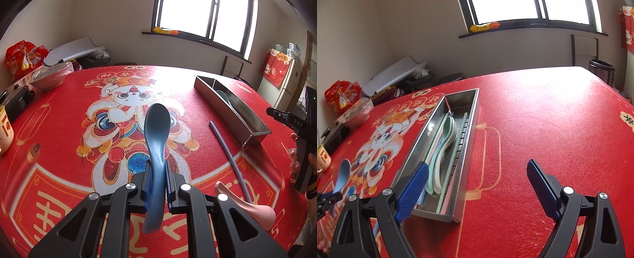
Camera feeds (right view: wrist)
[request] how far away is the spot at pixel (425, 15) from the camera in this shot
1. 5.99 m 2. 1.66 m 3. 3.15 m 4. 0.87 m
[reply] 4.
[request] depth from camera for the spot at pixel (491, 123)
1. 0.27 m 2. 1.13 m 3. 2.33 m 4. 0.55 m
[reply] 1.
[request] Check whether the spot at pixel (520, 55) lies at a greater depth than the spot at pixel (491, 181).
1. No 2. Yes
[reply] 2.
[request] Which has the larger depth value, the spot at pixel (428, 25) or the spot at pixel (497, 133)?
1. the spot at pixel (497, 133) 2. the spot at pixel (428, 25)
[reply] 2.
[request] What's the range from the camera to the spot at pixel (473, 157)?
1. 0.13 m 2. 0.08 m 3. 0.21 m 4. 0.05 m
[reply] 3.
